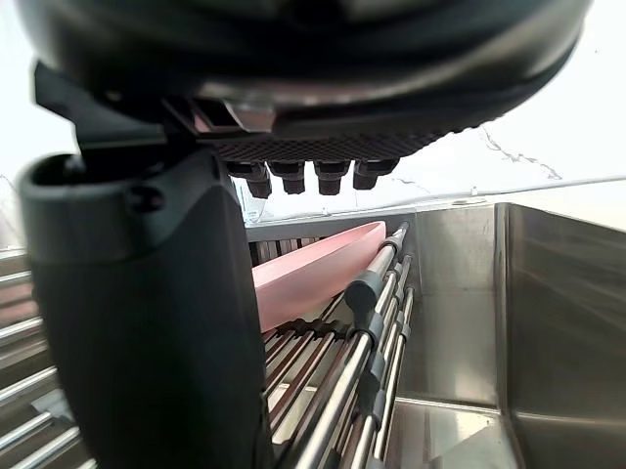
farthest of point [485, 454] and point [327, 432]	point [485, 454]
point [246, 17] depth estimate	3.8 cm
measured depth of point [366, 193]	41.8 cm
sensor-to-point [456, 306] distance	25.4 cm
measured distance point [246, 17] to point [366, 193]	39.1 cm
shallower of point [475, 237] and point [561, 97]	point [475, 237]
